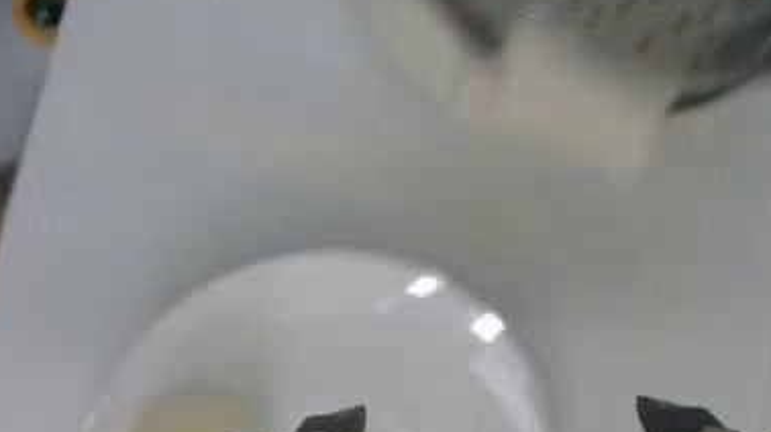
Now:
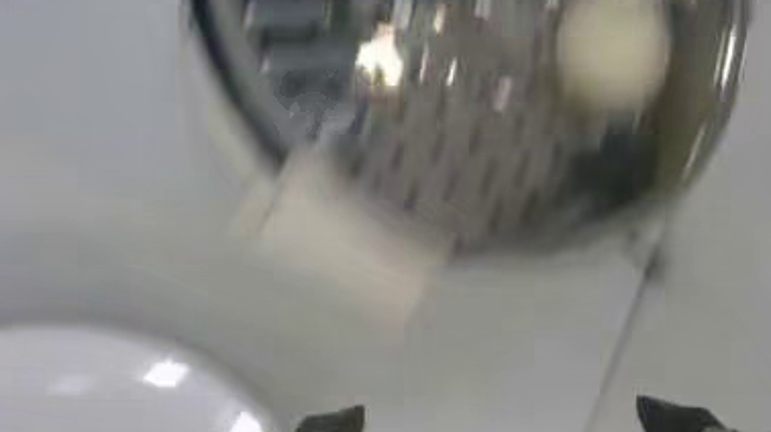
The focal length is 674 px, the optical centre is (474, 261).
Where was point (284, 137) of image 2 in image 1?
[499, 18]
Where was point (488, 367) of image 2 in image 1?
[689, 249]
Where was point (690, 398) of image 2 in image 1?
out of view
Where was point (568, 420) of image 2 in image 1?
out of view
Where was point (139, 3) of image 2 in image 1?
out of view
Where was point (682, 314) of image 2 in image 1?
out of view
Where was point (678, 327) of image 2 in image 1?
out of view
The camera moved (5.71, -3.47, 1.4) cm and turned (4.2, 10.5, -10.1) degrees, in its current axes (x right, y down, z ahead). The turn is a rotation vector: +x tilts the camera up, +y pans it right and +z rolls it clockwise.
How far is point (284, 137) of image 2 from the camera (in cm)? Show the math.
Match in image 1: (499, 18)
Lens distortion: small
Without the rotation = (499, 18) rotated by (-4.2, -10.5, 10.1) degrees = (414, 69)
Shift in x = 414 - 284 = 130 px
Pixels from centre = 414 - 474 = -60 px
Depth = (focal length × move right - pixels from centre × move ahead) / shift = (674 × 5.71 - (-60) × 1.4) / 130 = (3848.54 - (-84)) / 130 = 3932.54 / 130 = 30.3 cm
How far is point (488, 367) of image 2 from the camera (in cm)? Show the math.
Match in image 1: (689, 249)
Lens distortion: small
Without the rotation = (689, 249) rotated by (-4.2, -10.5, 10.1) degrees = (555, 324)
Shift in x = 555 - 488 = 67 px
Pixels from centre = 555 - 474 = 81 px
Depth = (focal length × move right - pixels from centre × move ahead) / shift = (674 × 5.71 - 81 × 1.4) / 67 = (3848.54 - 113.4) / 67 = 3735.14 / 67 = 55.7 cm
